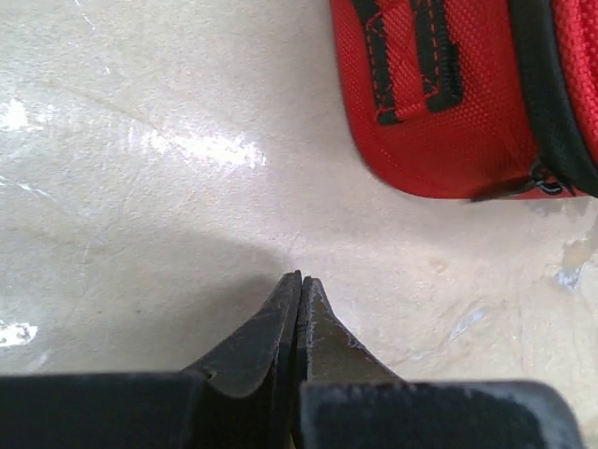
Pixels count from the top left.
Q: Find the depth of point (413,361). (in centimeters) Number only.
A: 18.7
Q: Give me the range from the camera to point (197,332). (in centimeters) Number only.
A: 15.3
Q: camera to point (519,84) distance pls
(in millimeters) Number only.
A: 97
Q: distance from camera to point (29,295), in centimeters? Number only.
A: 13.5
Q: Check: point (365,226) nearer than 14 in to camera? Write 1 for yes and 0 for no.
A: 1
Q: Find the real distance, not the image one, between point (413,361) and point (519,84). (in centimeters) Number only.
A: 12.6
